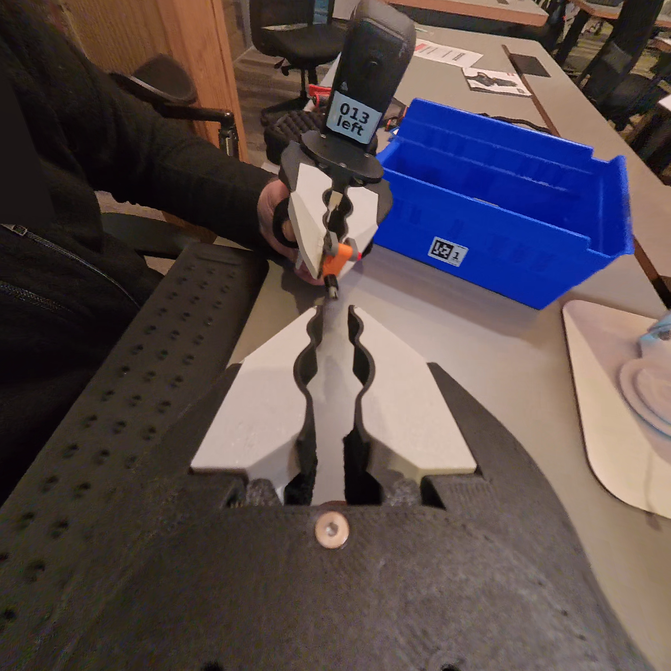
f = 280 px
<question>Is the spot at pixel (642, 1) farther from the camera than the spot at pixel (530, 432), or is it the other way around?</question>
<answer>the spot at pixel (642, 1)</answer>
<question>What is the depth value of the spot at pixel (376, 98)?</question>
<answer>0.211 m</answer>
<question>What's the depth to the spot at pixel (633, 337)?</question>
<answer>0.322 m</answer>
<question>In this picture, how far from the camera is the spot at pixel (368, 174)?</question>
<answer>0.226 m</answer>
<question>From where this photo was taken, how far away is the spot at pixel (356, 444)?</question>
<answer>0.241 m</answer>
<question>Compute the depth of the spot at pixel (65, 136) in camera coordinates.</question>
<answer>0.252 m</answer>
